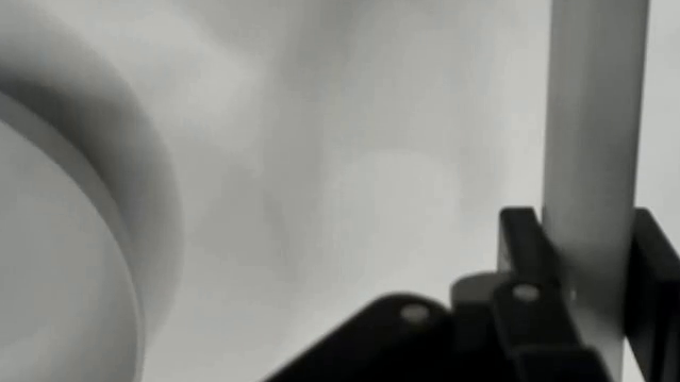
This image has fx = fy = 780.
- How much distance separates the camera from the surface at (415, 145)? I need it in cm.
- 30.8 cm
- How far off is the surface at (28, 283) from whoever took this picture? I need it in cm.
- 31.4 cm
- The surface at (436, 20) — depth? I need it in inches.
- 11.4 in
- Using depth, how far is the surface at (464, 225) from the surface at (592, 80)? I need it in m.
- 0.186 m
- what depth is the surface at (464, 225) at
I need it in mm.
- 322 mm
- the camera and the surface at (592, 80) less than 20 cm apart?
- yes
